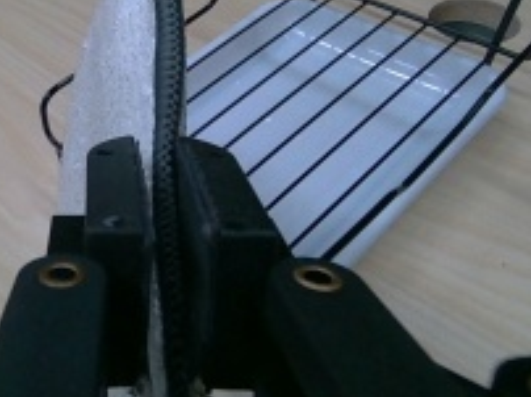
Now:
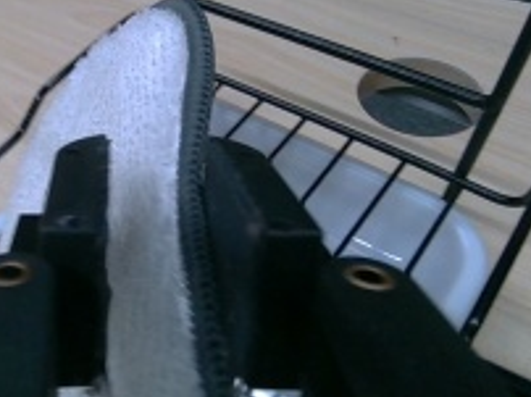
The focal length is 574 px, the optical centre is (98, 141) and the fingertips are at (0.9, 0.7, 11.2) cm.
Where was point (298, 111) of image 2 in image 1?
[391, 9]
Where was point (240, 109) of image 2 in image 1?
[349, 9]
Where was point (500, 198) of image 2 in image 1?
[515, 54]
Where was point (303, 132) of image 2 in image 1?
[392, 25]
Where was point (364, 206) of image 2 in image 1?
[428, 63]
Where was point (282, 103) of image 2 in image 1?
[380, 4]
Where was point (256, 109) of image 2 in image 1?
[360, 8]
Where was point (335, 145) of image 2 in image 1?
[415, 27]
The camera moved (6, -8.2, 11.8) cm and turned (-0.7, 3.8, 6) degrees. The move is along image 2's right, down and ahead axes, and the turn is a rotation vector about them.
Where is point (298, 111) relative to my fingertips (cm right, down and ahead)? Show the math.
Match in image 1: (391, 9)
Lens distortion: small
With the camera's turn undone = (391, 9) rotated by (0.7, -3.8, -6) degrees = (330, -22)
Disparity in y = -22 - 111 = -133 px
Pixels from centre = -22 - 141 = -163 px
Depth = (focal length * move down - pixels from centre * move ahead) / disparity = (574 * (-8.2) - (-163) * 11.8) / (-133) = (-4706.8 - (-1923.4)) / (-133) = -2783.4 / (-133) = 20.9 cm
Right of the camera = (x - centre x) * depth / focal length = (298 - 98) * 20.9 / 574 = 7.3 cm
Down from the camera = (y - centre y) * depth / focal length = (111 - 141) * 20.9 / 574 = -1.1 cm
Offset = (right, down, depth) - fingertips = (7.3, -1.1, 20.9) - (0.9, 0.7, 11.2) = (6.4, -1.8, 9.7) cm
Between the fingers? no
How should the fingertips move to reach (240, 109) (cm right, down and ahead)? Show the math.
Match in image 1: (349, 9)
Lens distortion: small
With the camera's turn undone = (349, 9) rotated by (0.7, -3.8, -6) degrees = (291, -18)
Disparity in y = -18 - 109 = -127 px
Pixels from centre = -18 - 141 = -159 px
Depth = (focal length * move down - pixels from centre * move ahead) / disparity = (574 * (-8.2) - (-159) * 11.8) / (-127) = (-4706.8 - (-1876.2)) / (-127) = -2830.6 / (-127) = 22.3 cm
Right of the camera = (x - centre x) * depth / focal length = (240 - 98) * 22.3 / 574 = 5.5 cm
Down from the camera = (y - centre y) * depth / focal length = (109 - 141) * 22.3 / 574 = -1.2 cm
Offset = (right, down, depth) - fingertips = (5.5, -1.2, 22.3) - (0.9, 0.7, 11.2) = (4.6, -1.9, 11.1) cm
Between the fingers? no
